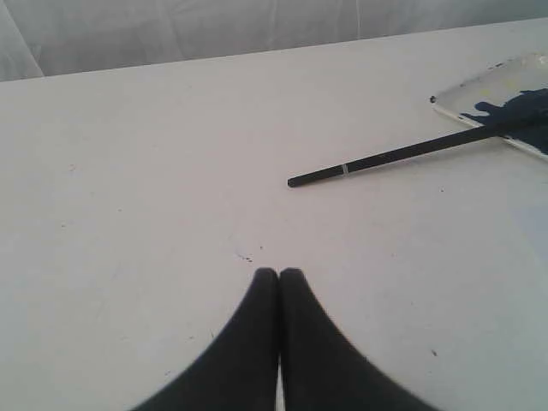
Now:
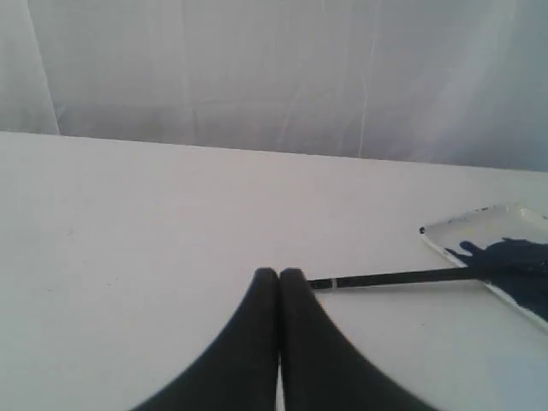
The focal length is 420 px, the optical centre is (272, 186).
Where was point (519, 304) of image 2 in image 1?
[544, 152]
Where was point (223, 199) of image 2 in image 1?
[220, 108]
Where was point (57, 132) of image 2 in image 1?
[40, 73]
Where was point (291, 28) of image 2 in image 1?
out of view
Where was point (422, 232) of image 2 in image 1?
[433, 101]
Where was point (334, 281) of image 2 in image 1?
[344, 167]
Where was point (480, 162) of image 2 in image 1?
[491, 18]
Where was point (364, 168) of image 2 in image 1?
[365, 48]
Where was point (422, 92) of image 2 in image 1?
out of view
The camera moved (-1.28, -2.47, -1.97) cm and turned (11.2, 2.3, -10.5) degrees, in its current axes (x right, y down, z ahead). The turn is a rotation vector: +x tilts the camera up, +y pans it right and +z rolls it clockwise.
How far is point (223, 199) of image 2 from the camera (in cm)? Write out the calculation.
Same point in image 1: (220, 108)
Lens distortion: small
Without the rotation = (220, 108) rotated by (-11.2, -2.3, 10.5) degrees = (211, 181)
Disparity in y = 181 − 199 = -18 px
Pixels from centre = 181 − 186 = -5 px
Depth = (focal length × move down − pixels from centre × move ahead) ÷ disparity = (420 × (-2.47) − (-5) × (-1.97)) ÷ (-18) = (-1037.4 − 9.85) ÷ (-18) = -1047.25 ÷ (-18) = 58.2 cm
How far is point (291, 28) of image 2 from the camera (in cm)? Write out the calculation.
Same point in image 1: out of view, so can't triangulate
Depth ≈ 69.8 cm
